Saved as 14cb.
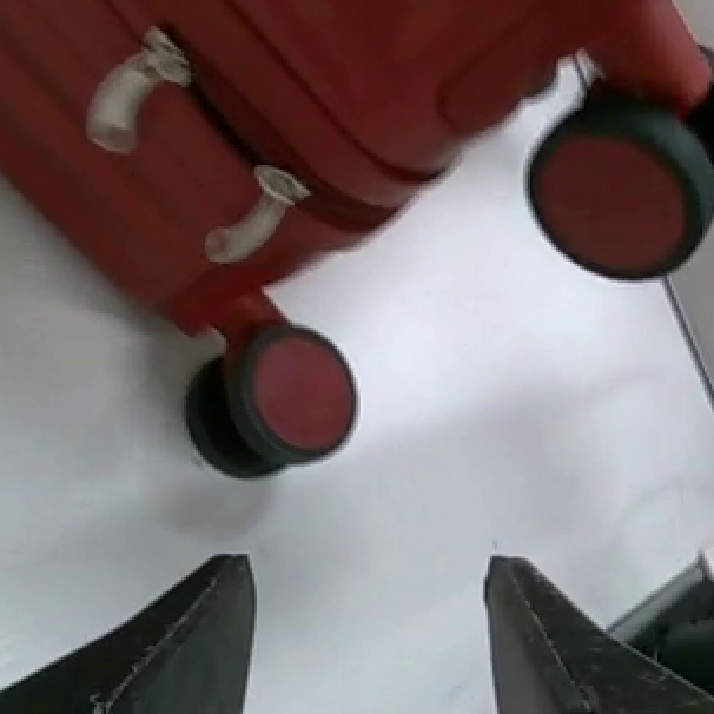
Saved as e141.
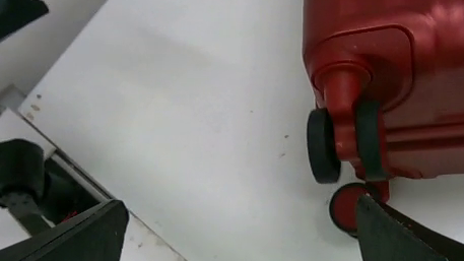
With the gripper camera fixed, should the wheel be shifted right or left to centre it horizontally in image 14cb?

Left.

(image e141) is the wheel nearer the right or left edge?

Right.

